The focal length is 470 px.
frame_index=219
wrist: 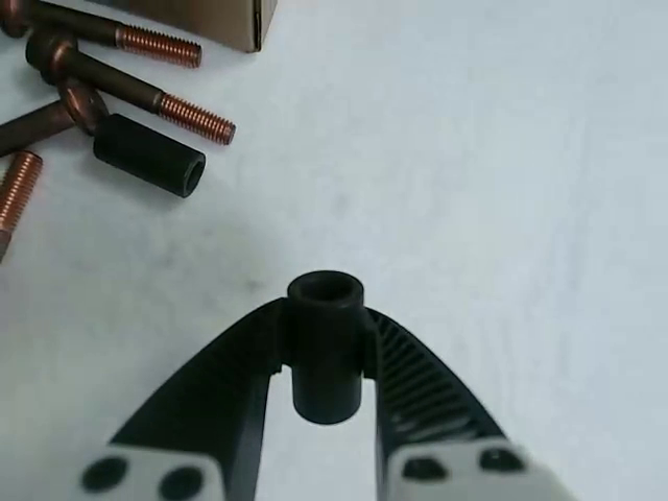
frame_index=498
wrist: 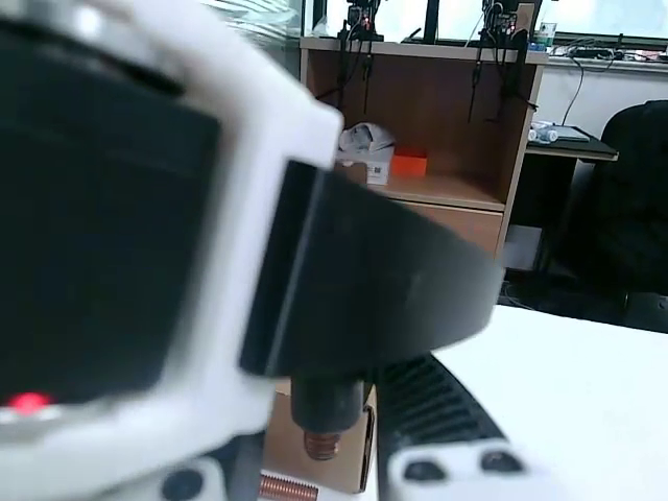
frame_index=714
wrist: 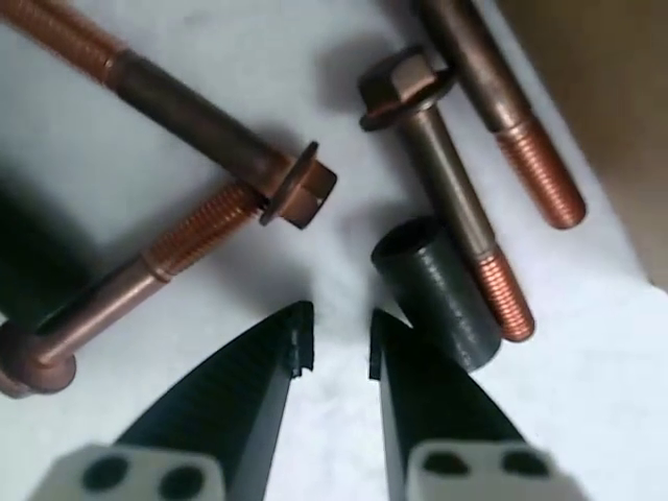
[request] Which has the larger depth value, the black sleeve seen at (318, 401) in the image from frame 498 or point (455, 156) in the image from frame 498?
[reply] point (455, 156) in the image from frame 498
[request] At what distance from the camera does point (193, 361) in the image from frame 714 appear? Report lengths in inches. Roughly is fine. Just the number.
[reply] 5
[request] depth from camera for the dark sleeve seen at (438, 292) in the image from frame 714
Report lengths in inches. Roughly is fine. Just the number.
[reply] 4
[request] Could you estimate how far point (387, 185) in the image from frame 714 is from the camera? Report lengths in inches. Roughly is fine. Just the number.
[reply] 5
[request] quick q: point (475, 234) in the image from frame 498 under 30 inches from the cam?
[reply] No
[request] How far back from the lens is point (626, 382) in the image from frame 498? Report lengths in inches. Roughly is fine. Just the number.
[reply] 12
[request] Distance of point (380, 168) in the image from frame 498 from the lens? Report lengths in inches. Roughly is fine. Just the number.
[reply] 40
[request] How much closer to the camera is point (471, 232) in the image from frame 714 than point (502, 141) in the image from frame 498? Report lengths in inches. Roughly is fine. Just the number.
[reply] 35
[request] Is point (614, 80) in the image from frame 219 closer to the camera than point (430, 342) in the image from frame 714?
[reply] No
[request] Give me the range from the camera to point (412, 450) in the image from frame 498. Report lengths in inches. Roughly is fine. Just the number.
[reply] 3
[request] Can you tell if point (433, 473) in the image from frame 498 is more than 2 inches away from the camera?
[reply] Yes
